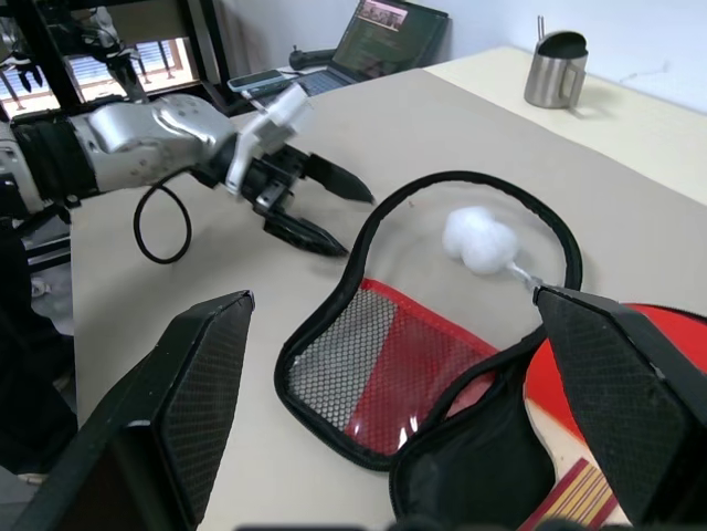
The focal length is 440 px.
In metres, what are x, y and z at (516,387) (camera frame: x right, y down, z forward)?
(0.109, 0.079, 0.280)

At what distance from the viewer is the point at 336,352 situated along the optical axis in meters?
0.31

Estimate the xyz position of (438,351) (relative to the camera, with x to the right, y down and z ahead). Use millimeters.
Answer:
(64, 61, 309)

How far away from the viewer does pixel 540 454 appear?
0.837 feet

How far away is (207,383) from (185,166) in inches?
12.39

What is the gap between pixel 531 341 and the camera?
0.30m

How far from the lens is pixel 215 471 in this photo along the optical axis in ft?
0.26

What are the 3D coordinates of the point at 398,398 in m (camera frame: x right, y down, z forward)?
(0.033, 0.087, 0.285)

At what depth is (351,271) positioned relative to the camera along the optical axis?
0.36 m

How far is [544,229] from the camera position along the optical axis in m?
0.40

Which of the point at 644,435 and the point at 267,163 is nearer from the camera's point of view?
the point at 644,435

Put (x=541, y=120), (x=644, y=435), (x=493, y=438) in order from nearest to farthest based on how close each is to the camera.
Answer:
(x=644, y=435), (x=493, y=438), (x=541, y=120)

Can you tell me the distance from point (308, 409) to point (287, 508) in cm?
5.9

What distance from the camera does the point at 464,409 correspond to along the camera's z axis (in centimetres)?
27.1

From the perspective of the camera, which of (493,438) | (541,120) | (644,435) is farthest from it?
(541,120)

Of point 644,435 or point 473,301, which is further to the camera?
point 473,301

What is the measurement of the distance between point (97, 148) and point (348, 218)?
21.9 cm

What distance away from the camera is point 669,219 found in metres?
0.40

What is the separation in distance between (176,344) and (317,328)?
25.8 cm

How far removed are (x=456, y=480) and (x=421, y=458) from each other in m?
0.02

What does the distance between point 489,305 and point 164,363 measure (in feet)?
0.99

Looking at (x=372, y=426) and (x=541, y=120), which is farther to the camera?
(x=541, y=120)

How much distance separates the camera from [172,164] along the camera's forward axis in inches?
13.51
